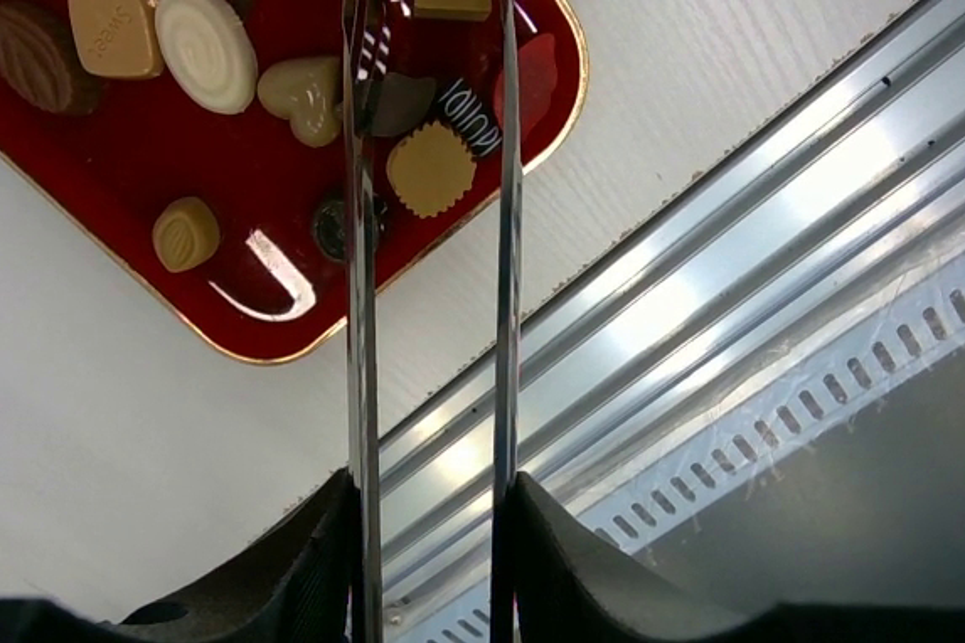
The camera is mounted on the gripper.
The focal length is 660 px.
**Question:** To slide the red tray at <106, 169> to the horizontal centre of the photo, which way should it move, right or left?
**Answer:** Right

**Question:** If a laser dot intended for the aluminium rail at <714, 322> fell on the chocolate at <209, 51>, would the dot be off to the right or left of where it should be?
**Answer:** Left

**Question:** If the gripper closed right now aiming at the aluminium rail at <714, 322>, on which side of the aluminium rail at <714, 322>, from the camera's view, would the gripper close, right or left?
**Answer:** Left

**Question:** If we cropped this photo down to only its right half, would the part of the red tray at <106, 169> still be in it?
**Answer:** No

